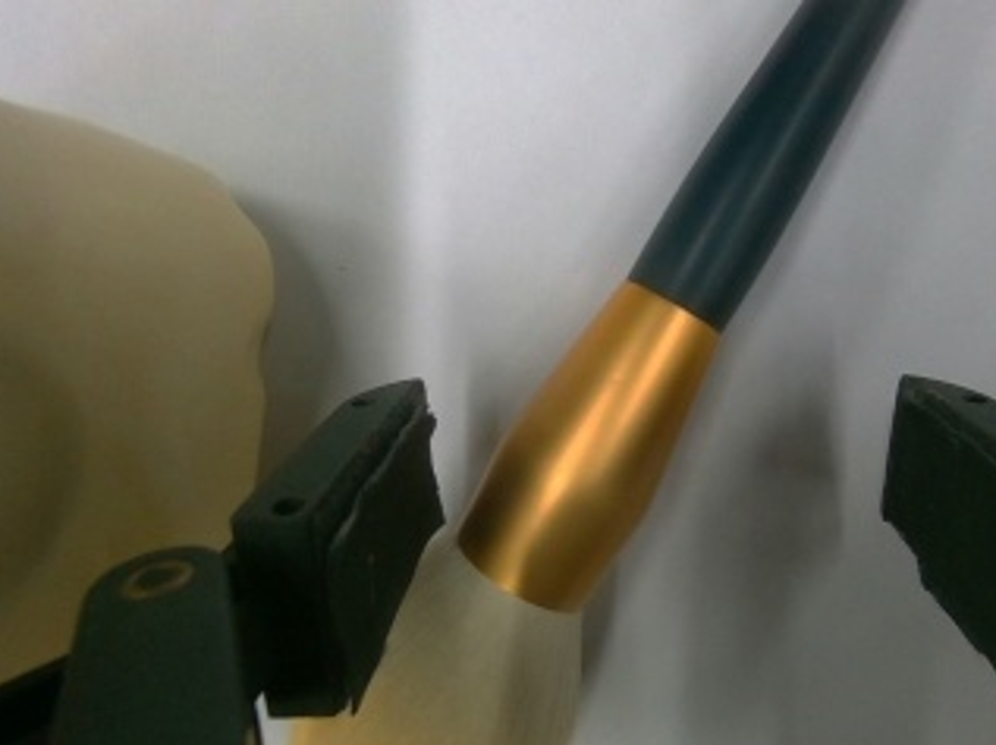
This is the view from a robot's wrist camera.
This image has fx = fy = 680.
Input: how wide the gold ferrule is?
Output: approximately 2.1 cm
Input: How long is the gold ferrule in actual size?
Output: approximately 4.6 cm
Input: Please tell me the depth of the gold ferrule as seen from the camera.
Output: approximately 9.5 cm
